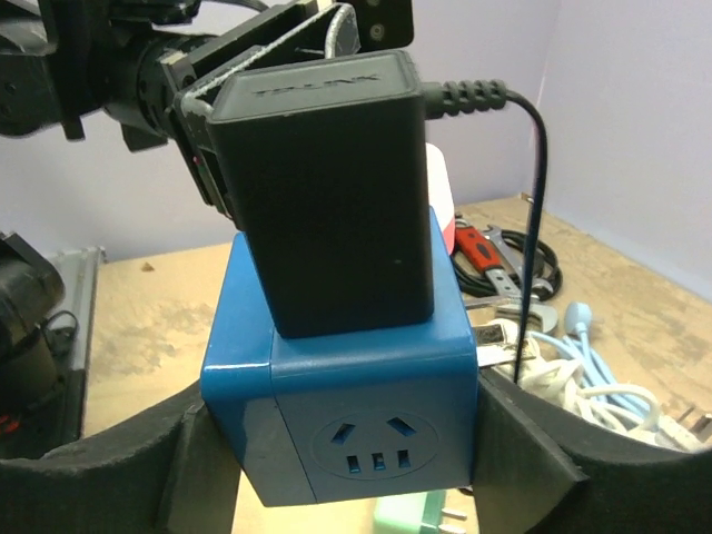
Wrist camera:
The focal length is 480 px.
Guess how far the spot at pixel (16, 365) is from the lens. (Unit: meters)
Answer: 0.395 meters
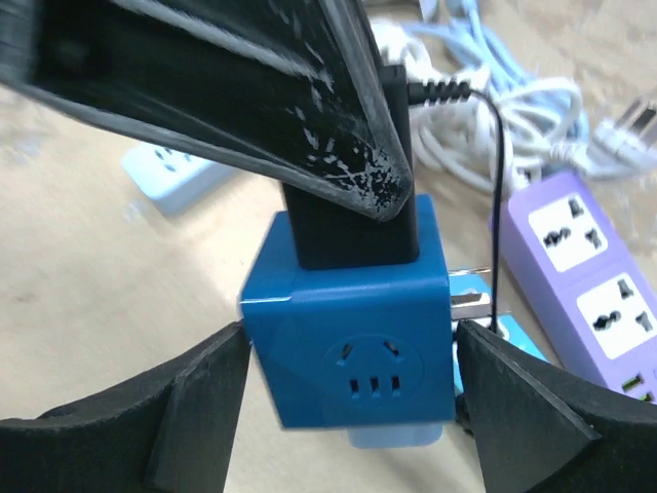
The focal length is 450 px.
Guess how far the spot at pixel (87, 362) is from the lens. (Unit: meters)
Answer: 0.278 meters
